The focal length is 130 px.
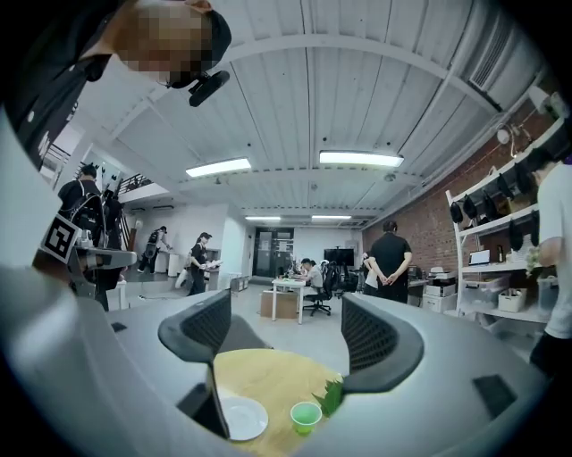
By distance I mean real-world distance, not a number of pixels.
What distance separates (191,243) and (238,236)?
159.2 cm

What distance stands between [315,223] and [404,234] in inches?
126.13

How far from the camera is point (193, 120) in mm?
1396

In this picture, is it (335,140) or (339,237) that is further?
(339,237)

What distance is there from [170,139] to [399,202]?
5.243 meters

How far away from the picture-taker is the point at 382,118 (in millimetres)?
1224

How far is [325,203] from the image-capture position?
13.192 feet

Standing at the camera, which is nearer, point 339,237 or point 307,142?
point 307,142

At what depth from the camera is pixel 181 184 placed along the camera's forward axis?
2.995 m

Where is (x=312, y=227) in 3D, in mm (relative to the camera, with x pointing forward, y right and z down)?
(5419, 1169, 39)

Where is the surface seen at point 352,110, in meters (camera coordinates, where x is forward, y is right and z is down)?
(1.236, 0.843, -1.425)

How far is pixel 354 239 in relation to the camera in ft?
16.599

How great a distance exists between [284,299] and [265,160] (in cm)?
267.8

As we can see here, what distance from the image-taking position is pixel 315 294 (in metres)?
2.660

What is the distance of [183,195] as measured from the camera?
3375 millimetres

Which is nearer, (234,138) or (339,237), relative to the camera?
(234,138)

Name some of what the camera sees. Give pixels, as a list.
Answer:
- white plate (247, 418)
- leafy sprig (328, 398)

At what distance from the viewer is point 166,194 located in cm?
313.6
